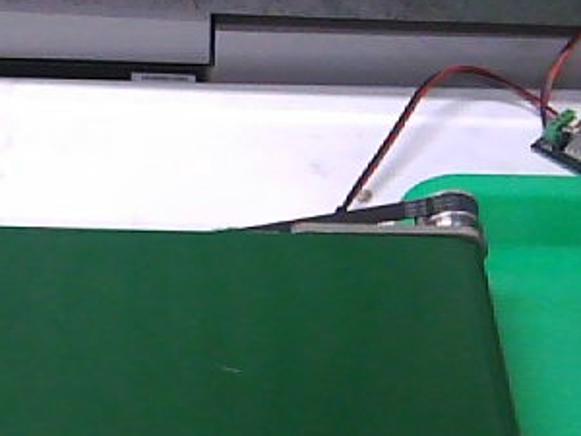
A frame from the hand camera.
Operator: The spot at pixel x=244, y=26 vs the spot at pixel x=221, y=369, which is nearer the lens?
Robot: the spot at pixel x=221, y=369
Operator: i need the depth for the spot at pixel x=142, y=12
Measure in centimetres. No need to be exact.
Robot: 52 centimetres
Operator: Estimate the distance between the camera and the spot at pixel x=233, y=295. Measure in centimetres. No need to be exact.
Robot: 37 centimetres
